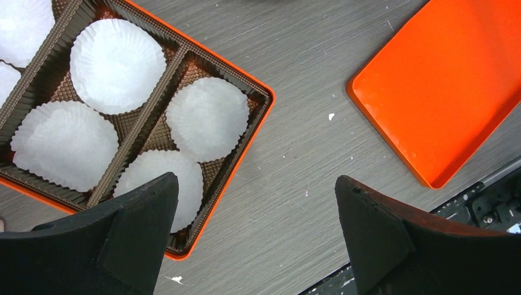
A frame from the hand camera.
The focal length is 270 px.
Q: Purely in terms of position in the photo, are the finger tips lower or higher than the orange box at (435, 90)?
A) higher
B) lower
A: B
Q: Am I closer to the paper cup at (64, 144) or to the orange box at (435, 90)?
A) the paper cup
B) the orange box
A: A
